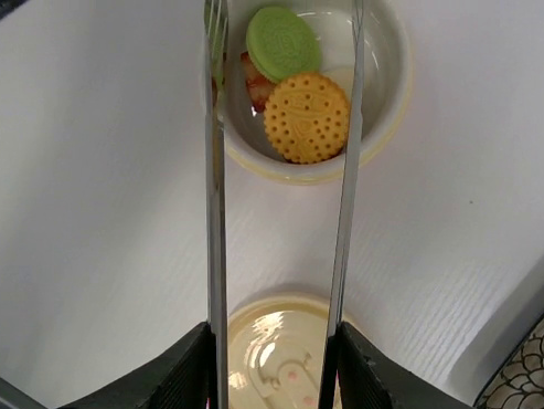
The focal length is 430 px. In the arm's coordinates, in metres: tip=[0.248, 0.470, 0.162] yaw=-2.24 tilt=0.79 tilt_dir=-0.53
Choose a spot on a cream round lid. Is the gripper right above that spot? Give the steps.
Cream round lid: pixel (277, 332)
Going straight down, the gripper lands at: (304, 280)
Error right in the picture ≈ -0.018 m
Error up in the picture ≈ -0.034 m
Picture right, in the arm's axes = (cos(yaw), sin(yaw)) = (cos(-2.24), sin(-2.24)) = (-0.620, -0.784)
Picture up, in the arm's axes = (-sin(yaw), cos(yaw)) = (0.784, -0.620)
Move = error right × picture right + error up × picture up = -0.018 × (-0.620, -0.784) + (-0.034) × (0.784, -0.620) = (-0.015, 0.035) m
New position = tip + move = (0.248, 0.470) + (-0.015, 0.035) = (0.233, 0.505) m
Distance to move = √((-0.015)² + 0.035²) = 0.038 m
Lined up (within 0.02 m)? 0.038 ≥ 0.02, so no
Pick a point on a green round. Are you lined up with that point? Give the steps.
Green round: pixel (281, 44)
Going straight down, the gripper lands at: (304, 280)
Error right in the picture ≈ -0.011 m
Error up in the picture ≈ 0.134 m
Picture right, in the arm's axes = (cos(yaw), sin(yaw)) = (cos(-2.24), sin(-2.24)) = (-0.620, -0.784)
Picture up, in the arm's axes = (-sin(yaw), cos(yaw)) = (0.784, -0.620)
Move = error right × picture right + error up × picture up = -0.011 × (-0.620, -0.784) + 0.134 × (0.784, -0.620) = (0.112, -0.074) m
New position = tip + move = (0.248, 0.470) + (0.112, -0.074) = (0.360, 0.396) m
Distance to move = √(0.112² + (-0.074)²) = 0.134 m
Lined up (within 0.02 m)? 0.134 ≥ 0.02, so no
